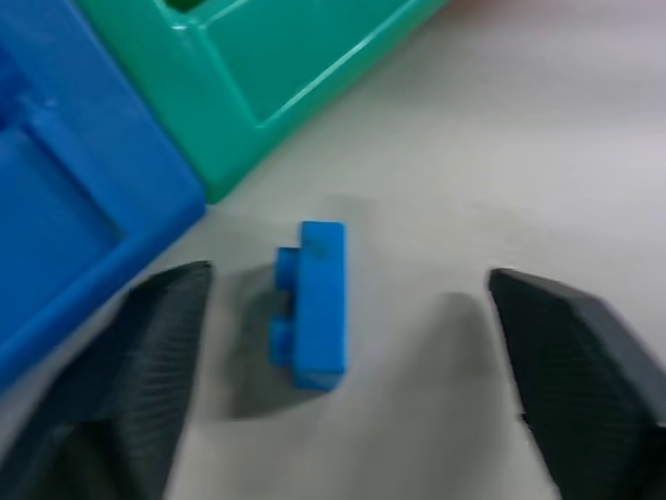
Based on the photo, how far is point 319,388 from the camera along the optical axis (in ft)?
0.317

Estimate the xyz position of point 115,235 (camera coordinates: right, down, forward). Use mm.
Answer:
(-36, -2, 75)

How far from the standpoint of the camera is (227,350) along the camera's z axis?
0.100 metres

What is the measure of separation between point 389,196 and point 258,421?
2.51 inches

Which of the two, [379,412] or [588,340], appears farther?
[379,412]

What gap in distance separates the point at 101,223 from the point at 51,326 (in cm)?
1.8

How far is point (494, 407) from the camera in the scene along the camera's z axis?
9.5 centimetres

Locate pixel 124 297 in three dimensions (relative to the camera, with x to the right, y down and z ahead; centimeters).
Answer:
(-3.7, 0.8, 8.1)

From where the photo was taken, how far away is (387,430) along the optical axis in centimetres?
9.3

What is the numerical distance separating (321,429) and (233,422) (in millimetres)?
18

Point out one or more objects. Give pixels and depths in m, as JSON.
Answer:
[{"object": "small blue block", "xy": [316, 304], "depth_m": 0.093}]

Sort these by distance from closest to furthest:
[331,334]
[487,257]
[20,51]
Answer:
[20,51], [331,334], [487,257]

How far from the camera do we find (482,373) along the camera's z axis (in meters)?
0.100

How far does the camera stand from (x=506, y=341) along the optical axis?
0.319 ft

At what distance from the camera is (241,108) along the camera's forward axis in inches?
3.19

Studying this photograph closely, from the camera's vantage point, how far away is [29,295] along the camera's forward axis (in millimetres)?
69

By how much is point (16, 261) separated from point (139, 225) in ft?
0.061

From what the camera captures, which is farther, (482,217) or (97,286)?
(482,217)
